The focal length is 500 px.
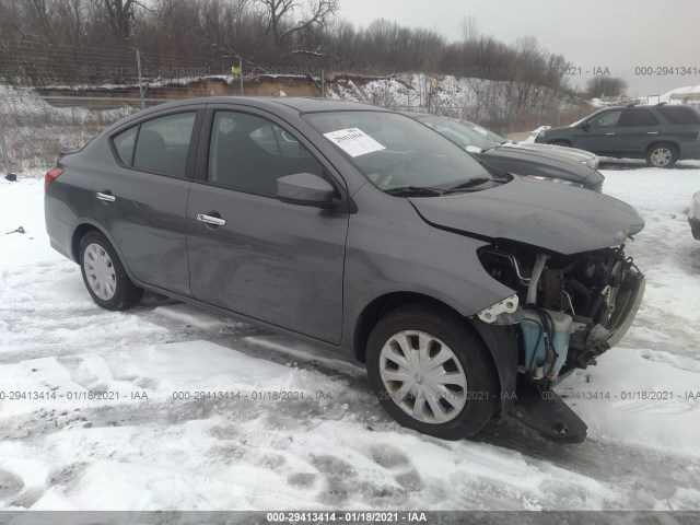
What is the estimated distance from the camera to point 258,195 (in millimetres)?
3086

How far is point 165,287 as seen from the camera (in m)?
3.73

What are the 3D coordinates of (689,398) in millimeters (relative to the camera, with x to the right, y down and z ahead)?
(2017, 809, 2973)

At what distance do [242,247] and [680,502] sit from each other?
2.59 m

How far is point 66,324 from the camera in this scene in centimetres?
398

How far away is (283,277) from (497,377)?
51.8 inches

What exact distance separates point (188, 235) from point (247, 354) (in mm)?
915

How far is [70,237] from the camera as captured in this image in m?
4.30

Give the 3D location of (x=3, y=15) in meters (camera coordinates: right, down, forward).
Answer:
(-13.96, -9.95, 20.19)

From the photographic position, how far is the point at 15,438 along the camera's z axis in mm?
2633

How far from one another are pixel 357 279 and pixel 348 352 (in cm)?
47

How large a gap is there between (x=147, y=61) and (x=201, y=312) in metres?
20.6

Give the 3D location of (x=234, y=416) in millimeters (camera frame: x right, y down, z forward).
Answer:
(-648, 863, 2812)

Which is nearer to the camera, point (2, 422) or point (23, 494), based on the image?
point (23, 494)

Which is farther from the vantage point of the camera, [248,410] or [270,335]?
[270,335]

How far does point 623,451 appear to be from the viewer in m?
2.57

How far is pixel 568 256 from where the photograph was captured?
271 cm

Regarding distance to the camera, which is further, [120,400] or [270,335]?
[270,335]

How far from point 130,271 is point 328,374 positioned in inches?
72.9

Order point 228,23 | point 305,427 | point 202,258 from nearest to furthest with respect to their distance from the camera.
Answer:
1. point 305,427
2. point 202,258
3. point 228,23

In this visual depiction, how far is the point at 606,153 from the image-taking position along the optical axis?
535 inches

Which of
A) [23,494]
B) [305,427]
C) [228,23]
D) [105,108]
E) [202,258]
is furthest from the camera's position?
[228,23]

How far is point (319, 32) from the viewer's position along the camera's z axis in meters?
40.5
